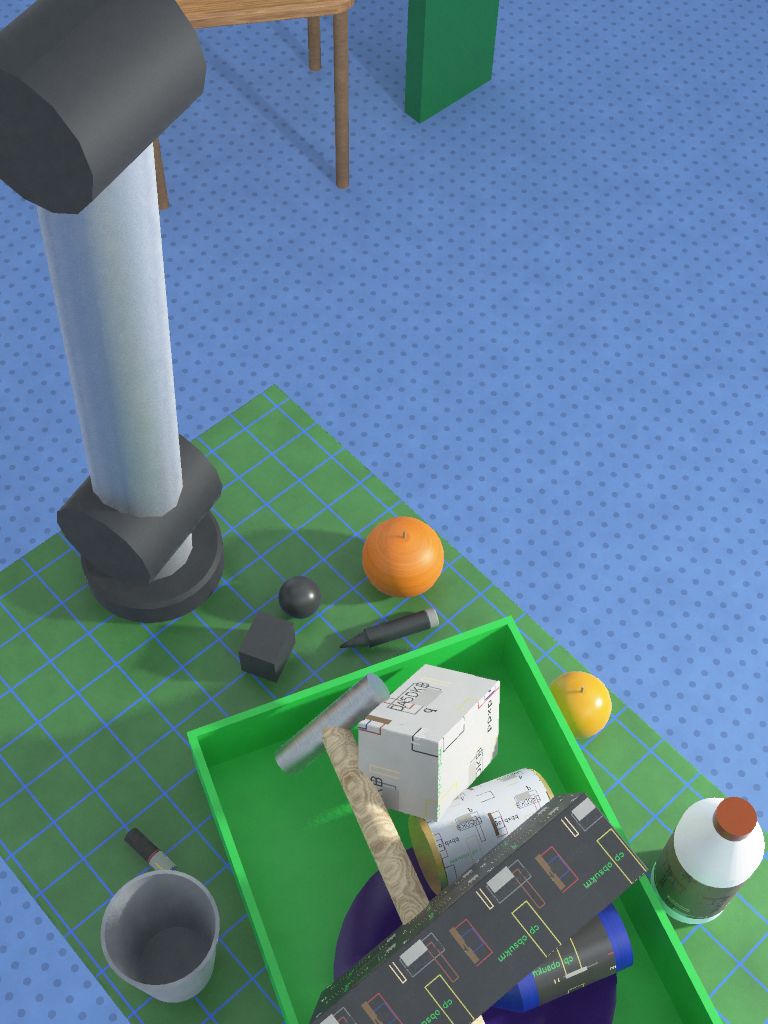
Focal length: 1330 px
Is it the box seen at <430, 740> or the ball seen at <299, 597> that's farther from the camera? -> the ball
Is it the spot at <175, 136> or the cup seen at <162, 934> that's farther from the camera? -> the spot at <175, 136>
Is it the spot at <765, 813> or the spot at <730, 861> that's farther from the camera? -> the spot at <765, 813>
